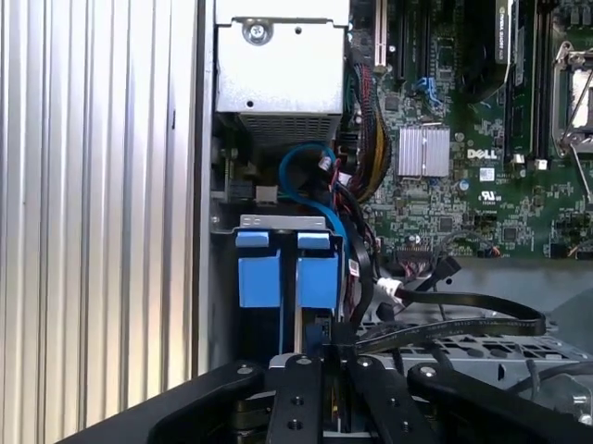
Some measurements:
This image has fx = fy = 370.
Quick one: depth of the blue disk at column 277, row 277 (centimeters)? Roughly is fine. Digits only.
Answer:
19
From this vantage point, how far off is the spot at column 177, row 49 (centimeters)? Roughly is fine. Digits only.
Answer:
34
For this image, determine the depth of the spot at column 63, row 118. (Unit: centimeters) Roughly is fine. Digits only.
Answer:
34
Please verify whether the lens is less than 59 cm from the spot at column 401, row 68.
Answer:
yes
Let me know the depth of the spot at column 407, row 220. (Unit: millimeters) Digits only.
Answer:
323
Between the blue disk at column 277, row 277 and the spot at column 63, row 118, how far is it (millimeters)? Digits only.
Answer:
292
